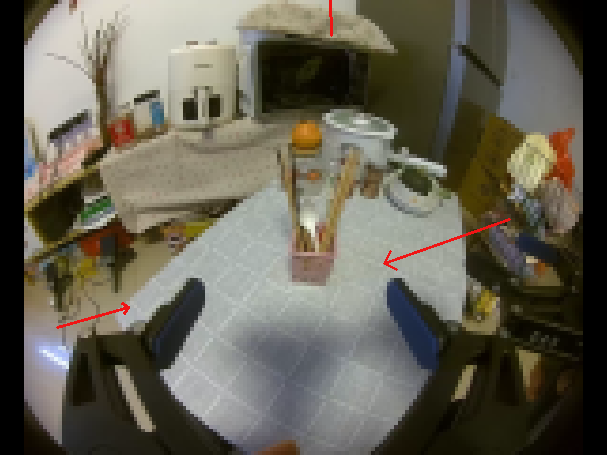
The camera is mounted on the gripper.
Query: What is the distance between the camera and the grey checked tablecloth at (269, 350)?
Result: Around 0.299 m
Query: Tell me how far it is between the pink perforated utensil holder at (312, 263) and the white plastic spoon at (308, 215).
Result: Around 0.081 m
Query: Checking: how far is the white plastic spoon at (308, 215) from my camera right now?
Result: Around 0.364 m
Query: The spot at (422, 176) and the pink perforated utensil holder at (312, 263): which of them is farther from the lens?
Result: The spot at (422, 176)
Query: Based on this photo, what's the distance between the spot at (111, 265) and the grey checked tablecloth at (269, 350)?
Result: Around 0.693 m
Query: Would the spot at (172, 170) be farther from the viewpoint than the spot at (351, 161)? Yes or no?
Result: Yes
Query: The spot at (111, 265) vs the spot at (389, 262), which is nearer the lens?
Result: The spot at (389, 262)
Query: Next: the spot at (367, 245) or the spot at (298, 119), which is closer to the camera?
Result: The spot at (367, 245)
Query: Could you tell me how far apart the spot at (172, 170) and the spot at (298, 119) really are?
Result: Around 0.476 m
